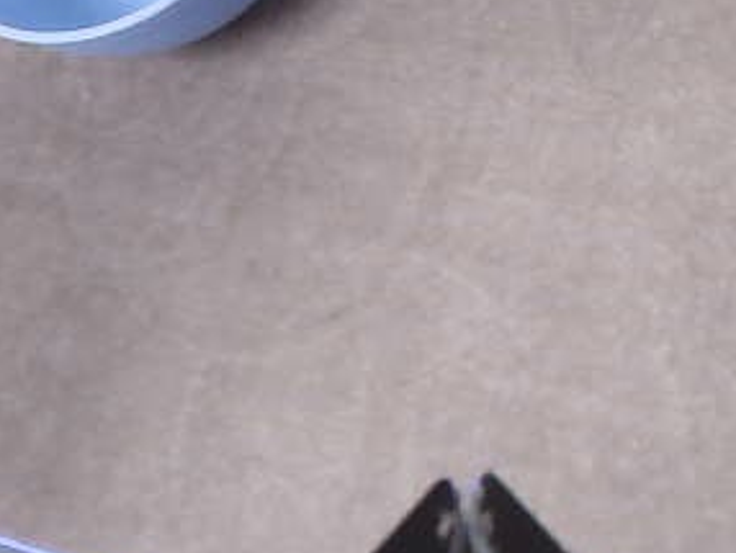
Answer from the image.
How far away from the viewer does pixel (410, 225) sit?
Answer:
34.7cm
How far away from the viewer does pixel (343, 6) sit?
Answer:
37.1cm
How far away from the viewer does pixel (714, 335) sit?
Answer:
30.6cm
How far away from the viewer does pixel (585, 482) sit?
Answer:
31.2cm
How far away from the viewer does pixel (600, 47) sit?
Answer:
33.4cm
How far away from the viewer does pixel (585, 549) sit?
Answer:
30.8cm
